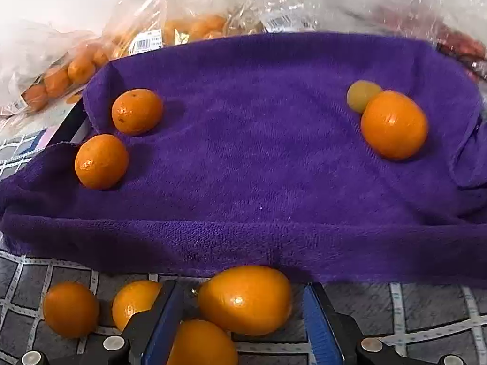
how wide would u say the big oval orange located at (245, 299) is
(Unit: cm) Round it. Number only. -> 4
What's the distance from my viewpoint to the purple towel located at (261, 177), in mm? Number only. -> 175
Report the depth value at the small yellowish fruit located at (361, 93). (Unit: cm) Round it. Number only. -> 18
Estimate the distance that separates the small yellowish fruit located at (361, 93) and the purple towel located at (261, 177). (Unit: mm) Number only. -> 95
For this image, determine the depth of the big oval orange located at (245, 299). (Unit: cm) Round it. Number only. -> 11
